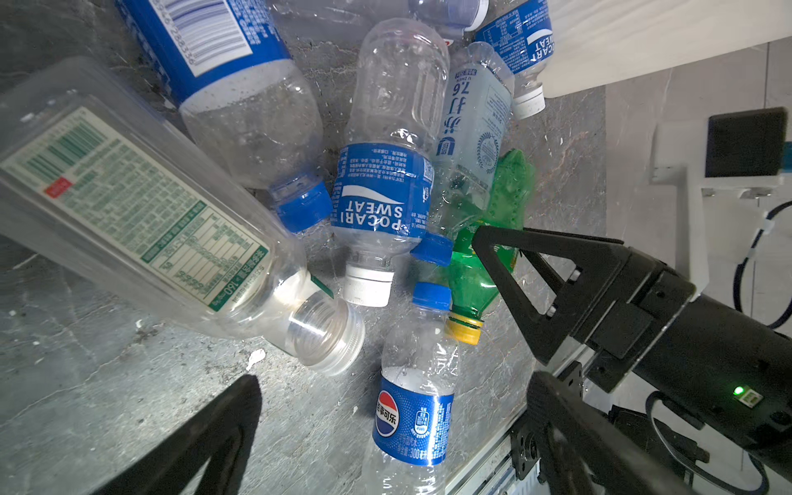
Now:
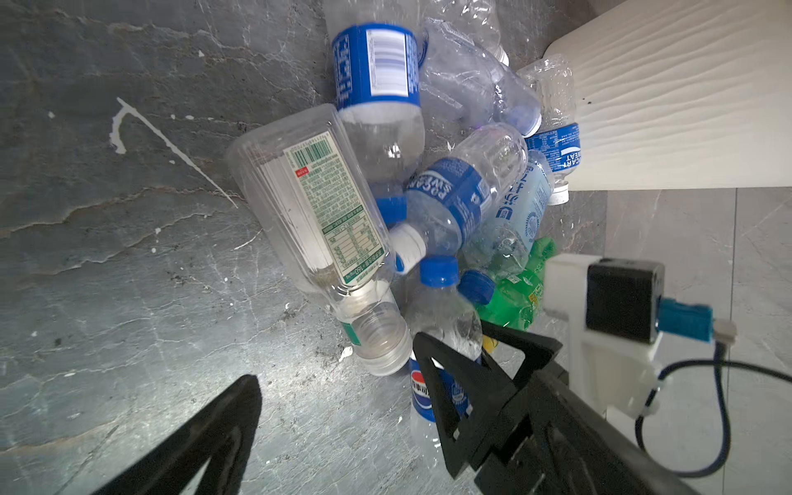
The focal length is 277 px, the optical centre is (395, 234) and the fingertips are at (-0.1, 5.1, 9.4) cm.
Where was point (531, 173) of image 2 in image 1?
[475, 78]
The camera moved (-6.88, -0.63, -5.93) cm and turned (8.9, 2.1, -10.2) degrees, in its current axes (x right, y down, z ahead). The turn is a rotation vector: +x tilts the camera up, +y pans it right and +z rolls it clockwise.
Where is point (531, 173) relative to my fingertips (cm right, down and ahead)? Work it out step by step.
Same point in image 1: (475, 78)
Lens distortion: small
Without the rotation = (475, 78) rotated by (-8.9, -2.1, 10.2) degrees = (480, 146)
Disparity in x = 480 - 531 = -51 px
Pixels from centre = 480 - 395 = 85 px
Depth = (focal length * move right - pixels from centre * move ahead) / disparity = (277 * (-6.88) - 85 * (-5.93)) / (-51) = (-1905.76 - (-504.05)) / (-51) = -1401.71 / (-51) = 27.5 cm
Right of the camera ~ 13.5 cm
Down from the camera ~ -5.7 cm
From the fingertips = (right, down, depth) - fingertips = (13.5, -5.7, 27.5) - (-0.1, 5.1, 9.4) = (13.6, -10.8, 18.1) cm
Between the fingers? no
